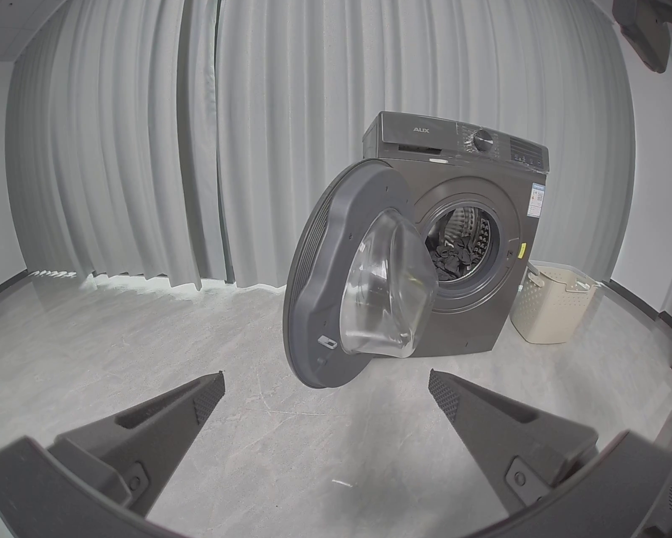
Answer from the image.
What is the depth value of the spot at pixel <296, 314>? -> Around 260 mm.
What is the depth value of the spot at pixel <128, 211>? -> Around 980 mm.
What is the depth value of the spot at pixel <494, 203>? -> Around 575 mm.
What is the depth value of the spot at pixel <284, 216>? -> Around 1162 mm.
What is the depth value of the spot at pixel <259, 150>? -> Around 984 mm.
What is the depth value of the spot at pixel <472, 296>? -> Around 706 mm.
